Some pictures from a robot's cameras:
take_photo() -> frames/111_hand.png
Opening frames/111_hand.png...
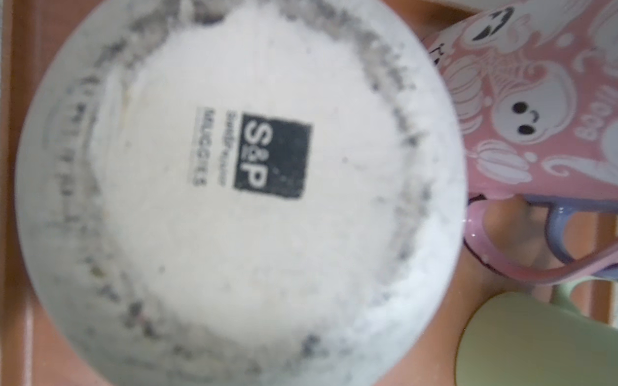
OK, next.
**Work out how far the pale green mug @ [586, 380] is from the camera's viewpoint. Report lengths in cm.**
19.2 cm

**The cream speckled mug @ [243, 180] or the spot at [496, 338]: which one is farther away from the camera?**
The spot at [496, 338]

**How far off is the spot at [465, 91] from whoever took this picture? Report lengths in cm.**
16.3 cm

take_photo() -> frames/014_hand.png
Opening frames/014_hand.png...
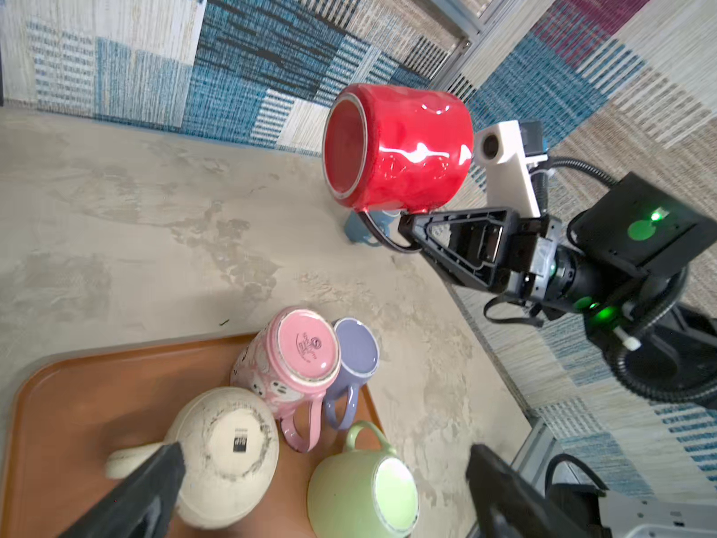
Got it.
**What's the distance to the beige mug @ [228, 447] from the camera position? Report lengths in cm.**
23.7 cm

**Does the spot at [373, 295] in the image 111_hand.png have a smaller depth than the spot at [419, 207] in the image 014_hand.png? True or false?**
True

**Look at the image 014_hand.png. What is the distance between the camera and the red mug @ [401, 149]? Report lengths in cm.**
19.9 cm

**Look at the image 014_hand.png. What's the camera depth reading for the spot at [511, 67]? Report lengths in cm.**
68.3 cm

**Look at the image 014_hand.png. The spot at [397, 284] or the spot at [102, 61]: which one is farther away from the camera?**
The spot at [397, 284]

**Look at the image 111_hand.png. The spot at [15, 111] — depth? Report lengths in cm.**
10.5 cm

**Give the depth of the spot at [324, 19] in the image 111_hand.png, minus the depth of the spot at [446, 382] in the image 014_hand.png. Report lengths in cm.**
-53.3 cm

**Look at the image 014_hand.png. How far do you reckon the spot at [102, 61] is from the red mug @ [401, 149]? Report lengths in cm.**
48.3 cm

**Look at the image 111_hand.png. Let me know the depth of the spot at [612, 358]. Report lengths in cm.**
19.4 cm

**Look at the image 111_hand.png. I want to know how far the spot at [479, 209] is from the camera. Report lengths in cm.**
21.4 cm

